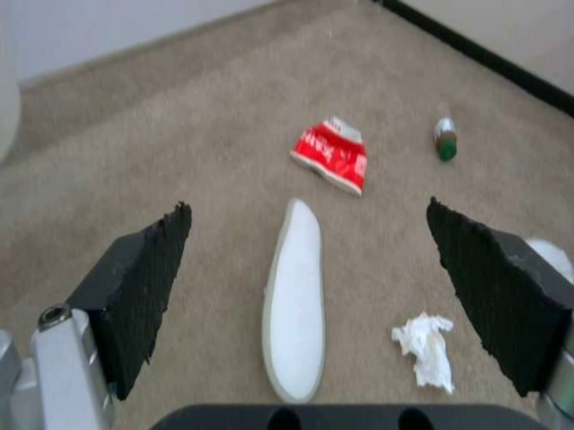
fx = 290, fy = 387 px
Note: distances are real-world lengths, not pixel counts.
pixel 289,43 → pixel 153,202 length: 64.3 cm.
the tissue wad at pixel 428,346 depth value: 42.5 cm.
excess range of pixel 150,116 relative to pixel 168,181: 8.4 cm.
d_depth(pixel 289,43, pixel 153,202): 44.4 cm.
